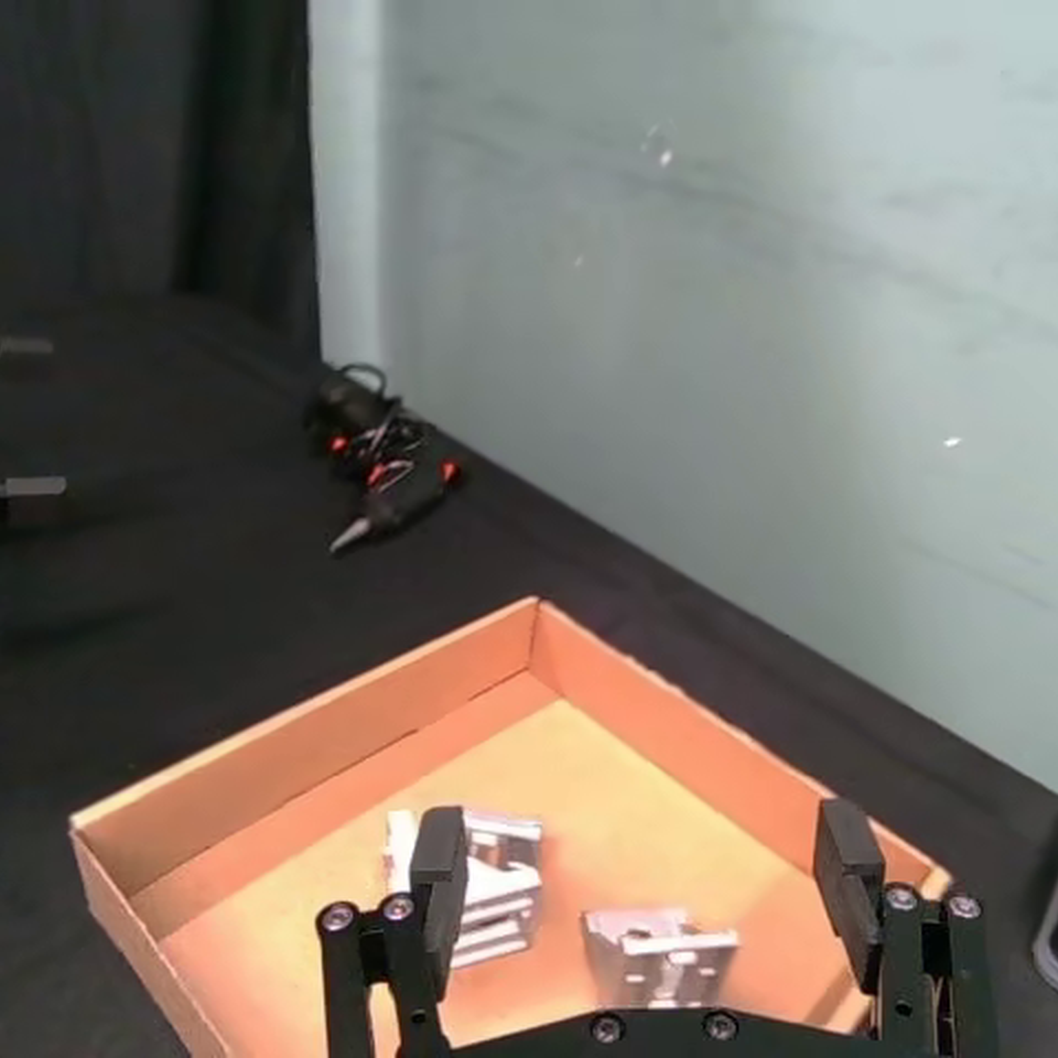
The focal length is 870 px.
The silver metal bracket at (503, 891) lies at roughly 25.8 centimetres from the camera.
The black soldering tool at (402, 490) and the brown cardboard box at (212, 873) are 24.7 centimetres apart.
